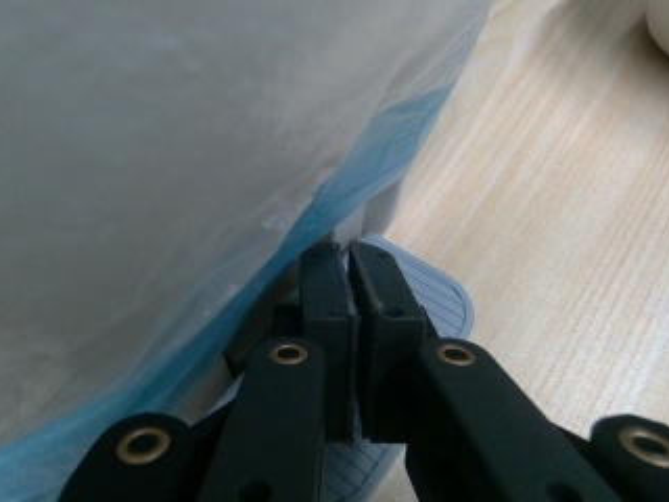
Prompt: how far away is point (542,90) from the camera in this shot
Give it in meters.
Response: Roughly 0.192 meters.

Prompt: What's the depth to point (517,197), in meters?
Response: It's about 0.156 meters away.

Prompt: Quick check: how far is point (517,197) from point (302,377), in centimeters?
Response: Around 12.0 centimeters.

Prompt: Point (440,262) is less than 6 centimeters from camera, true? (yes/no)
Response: no

